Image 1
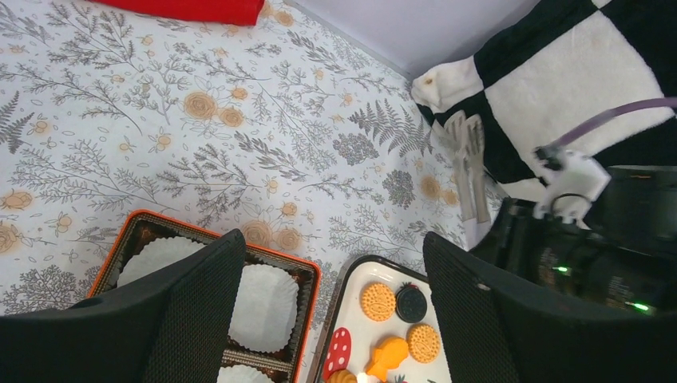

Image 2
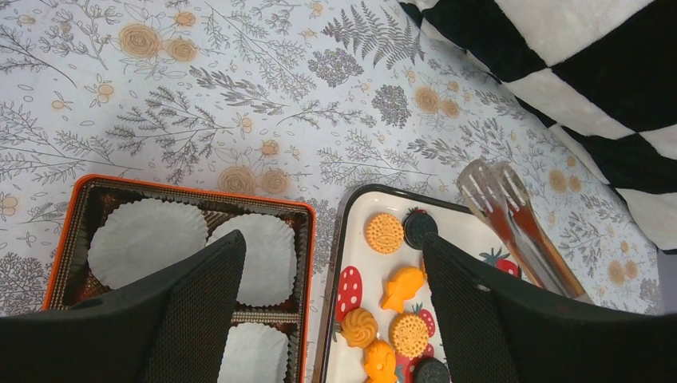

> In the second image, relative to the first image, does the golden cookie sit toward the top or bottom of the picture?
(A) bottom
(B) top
B
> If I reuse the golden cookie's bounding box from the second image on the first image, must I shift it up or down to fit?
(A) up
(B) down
B
